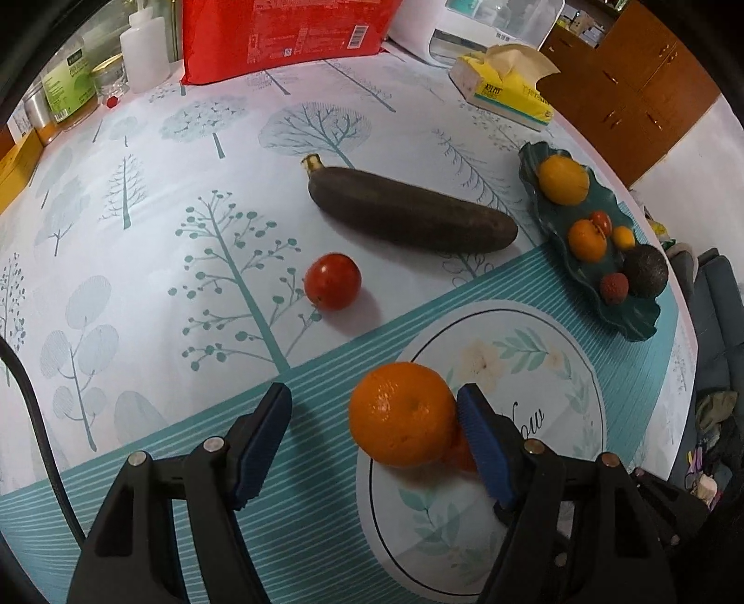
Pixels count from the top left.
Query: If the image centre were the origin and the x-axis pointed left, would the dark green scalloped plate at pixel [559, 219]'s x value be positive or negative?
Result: negative
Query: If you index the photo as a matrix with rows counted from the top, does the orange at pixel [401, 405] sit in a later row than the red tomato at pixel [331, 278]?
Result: yes
